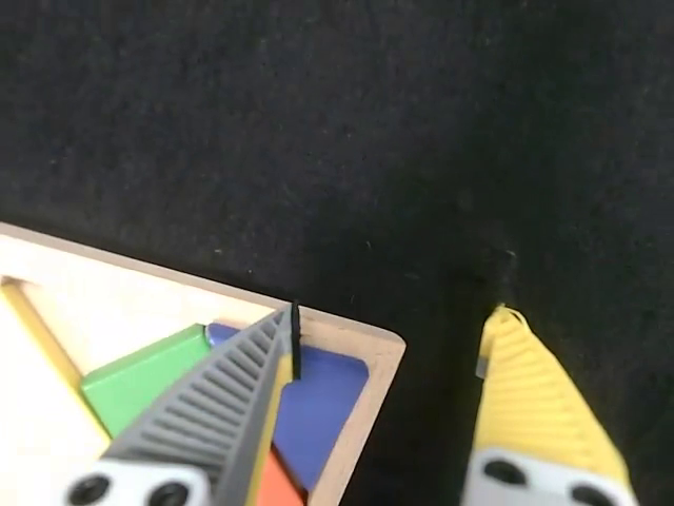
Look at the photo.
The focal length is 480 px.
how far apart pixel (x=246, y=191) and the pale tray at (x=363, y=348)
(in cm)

5.6 cm

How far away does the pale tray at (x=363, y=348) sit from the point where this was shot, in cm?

13.9 cm

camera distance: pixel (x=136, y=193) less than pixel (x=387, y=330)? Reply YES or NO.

YES

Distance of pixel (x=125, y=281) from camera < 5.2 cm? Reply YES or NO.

NO

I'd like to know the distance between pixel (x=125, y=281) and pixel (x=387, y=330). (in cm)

7.4 cm

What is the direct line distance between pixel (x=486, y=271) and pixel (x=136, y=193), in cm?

10.1 cm

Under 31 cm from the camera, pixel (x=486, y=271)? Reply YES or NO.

YES

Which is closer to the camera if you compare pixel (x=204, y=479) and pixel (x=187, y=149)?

pixel (x=204, y=479)

